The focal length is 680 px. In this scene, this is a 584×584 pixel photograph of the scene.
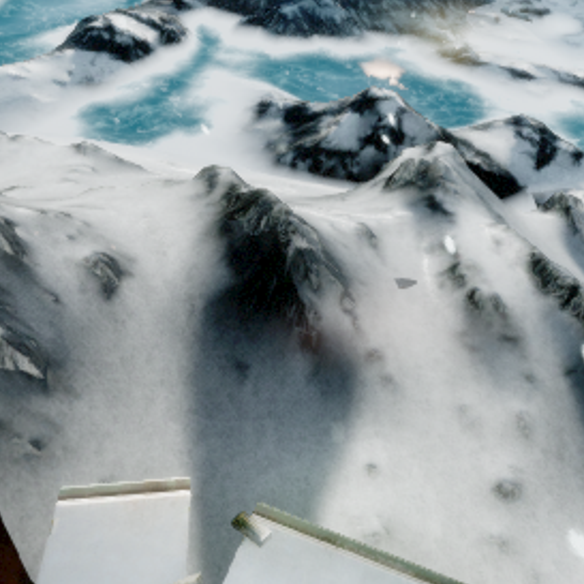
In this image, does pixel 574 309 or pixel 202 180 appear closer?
pixel 574 309

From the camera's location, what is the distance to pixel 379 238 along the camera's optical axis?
3.33m

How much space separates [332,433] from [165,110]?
4696 millimetres

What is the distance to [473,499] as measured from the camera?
243 centimetres

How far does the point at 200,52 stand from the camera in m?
7.61

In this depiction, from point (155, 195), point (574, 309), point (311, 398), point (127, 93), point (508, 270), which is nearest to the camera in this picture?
point (311, 398)

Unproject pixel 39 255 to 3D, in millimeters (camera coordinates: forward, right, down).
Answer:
(2809, -909, -170)

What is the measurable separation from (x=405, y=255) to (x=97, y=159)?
2177 mm

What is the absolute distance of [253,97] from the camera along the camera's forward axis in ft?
21.2

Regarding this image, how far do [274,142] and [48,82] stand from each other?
2102mm

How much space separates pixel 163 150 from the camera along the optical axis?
19.0ft

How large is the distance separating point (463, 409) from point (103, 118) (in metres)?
4.73

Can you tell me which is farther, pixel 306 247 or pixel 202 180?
pixel 202 180

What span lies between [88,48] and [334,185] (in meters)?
3.00

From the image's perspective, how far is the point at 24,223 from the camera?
2.90m

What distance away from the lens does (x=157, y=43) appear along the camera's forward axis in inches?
280

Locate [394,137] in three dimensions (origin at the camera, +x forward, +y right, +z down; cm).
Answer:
(529, 82, -123)

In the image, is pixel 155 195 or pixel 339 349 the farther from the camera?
pixel 155 195

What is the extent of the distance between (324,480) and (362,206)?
65.0 inches

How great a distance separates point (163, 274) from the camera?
300 centimetres

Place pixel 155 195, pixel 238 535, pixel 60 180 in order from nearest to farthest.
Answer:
pixel 238 535 < pixel 155 195 < pixel 60 180

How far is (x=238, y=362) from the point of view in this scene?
2782 mm

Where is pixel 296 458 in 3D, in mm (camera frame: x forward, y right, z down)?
(2545, 41, 545)
